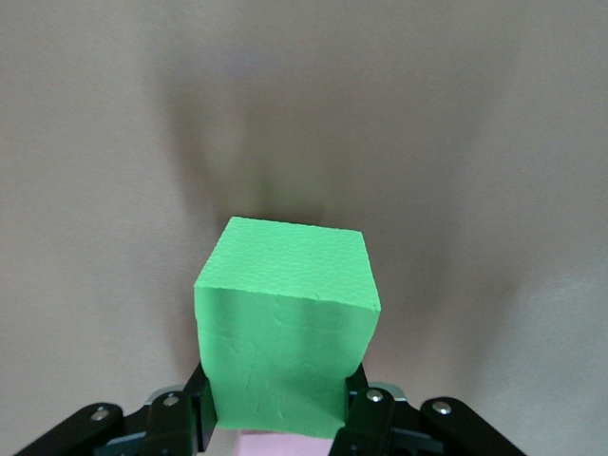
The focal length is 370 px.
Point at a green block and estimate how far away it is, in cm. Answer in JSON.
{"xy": [288, 303], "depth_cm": 11.1}
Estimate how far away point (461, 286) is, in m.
0.207
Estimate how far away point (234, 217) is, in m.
0.161
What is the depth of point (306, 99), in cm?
14.8
